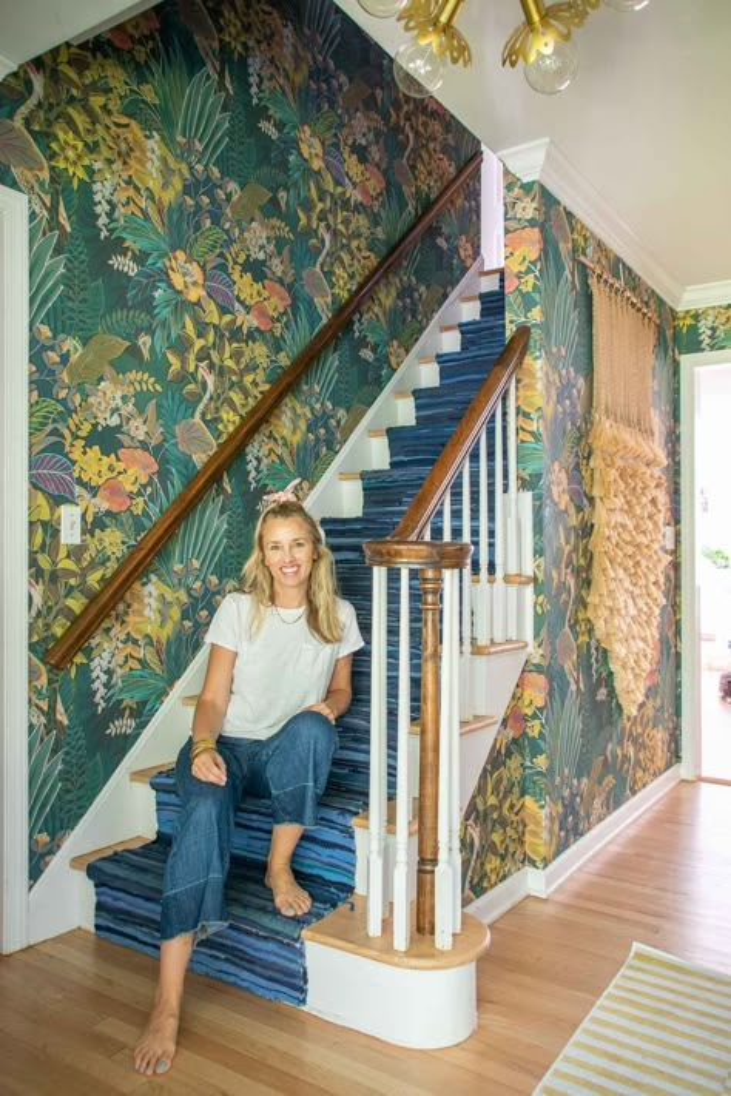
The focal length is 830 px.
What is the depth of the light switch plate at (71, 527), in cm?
233.8
